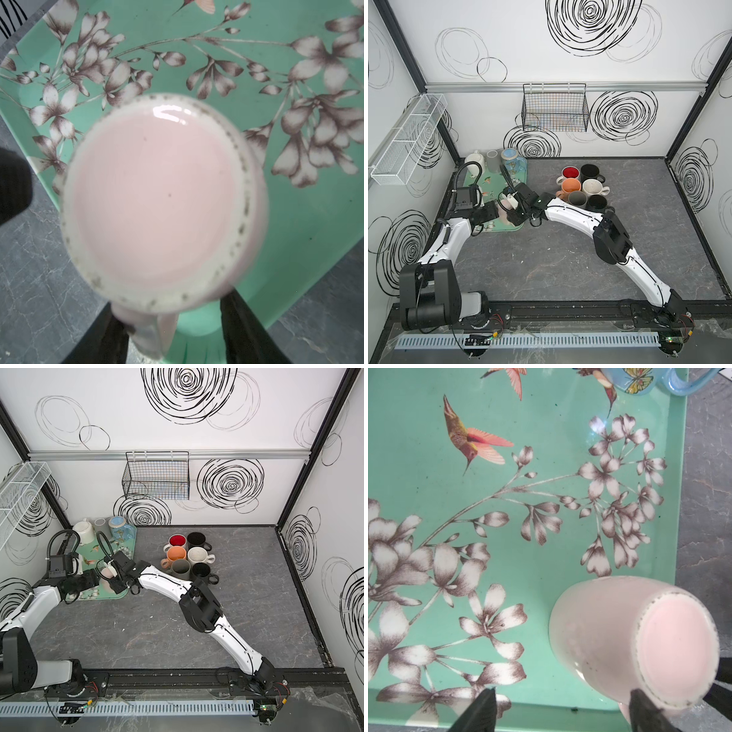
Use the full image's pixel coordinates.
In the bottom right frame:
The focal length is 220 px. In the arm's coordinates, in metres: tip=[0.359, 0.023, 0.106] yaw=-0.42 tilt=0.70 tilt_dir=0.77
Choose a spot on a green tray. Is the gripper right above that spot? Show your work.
Green tray: pixel (390, 437)
Going straight down, the gripper lands at: (526, 658)
Error right in the image ≈ -0.112 m
Error up in the image ≈ 0.163 m
Image right, in the arm's axes = (cos(yaw), sin(yaw)) = (cos(-0.42), sin(-0.42)) = (0.913, -0.408)
Image up, in the arm's axes = (-sin(yaw), cos(yaw)) = (0.408, 0.913)
Move = error right × image right + error up × image up = -0.112 × (0.913, -0.408) + 0.163 × (0.408, 0.913) = (-0.036, 0.195) m
New position = tip + move = (0.359, 0.023) + (-0.036, 0.195) = (0.323, 0.218) m
Length of the move = √((-0.036)² + 0.195²) = 0.198 m
Lined up (within 0.02 m)? 0.198 ≥ 0.02, so no
